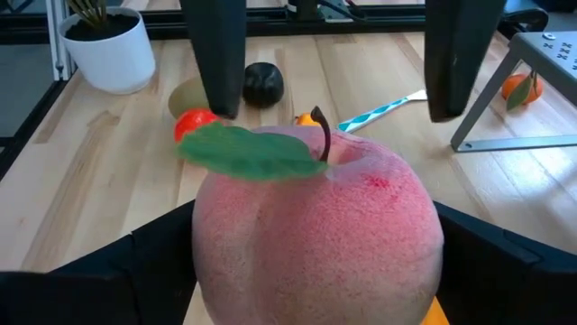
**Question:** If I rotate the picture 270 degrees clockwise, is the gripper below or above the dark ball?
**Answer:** above

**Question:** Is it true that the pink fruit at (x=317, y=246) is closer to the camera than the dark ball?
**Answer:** yes

